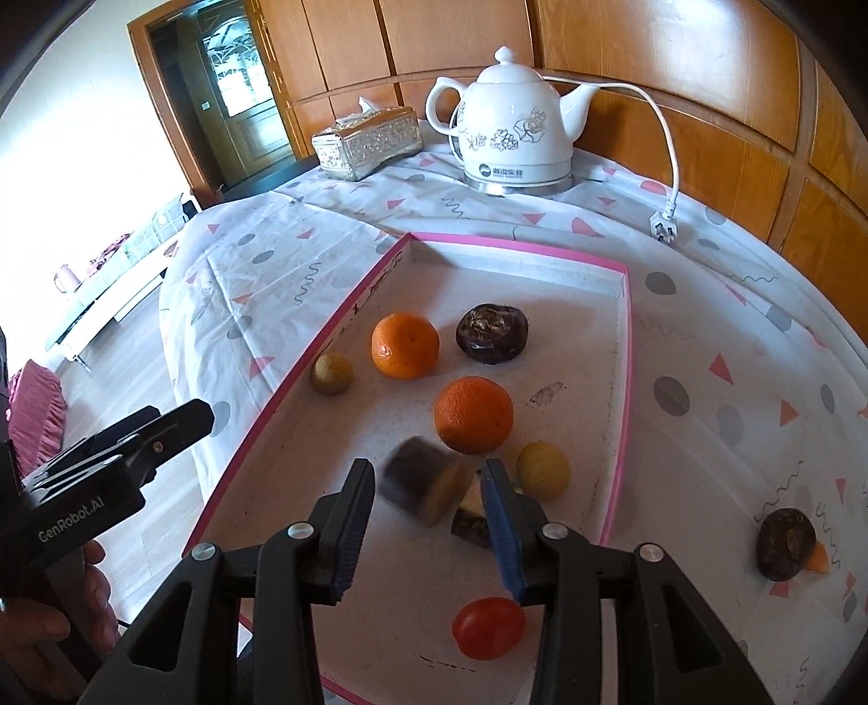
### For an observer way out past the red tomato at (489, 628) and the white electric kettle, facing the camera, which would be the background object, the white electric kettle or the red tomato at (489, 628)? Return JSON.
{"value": "the red tomato"}

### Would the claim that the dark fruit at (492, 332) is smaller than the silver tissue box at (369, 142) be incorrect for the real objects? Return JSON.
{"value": "no"}

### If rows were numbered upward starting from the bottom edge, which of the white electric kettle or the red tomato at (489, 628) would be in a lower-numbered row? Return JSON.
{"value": "the red tomato"}

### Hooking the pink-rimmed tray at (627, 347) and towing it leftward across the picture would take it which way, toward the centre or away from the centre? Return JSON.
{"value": "toward the centre"}

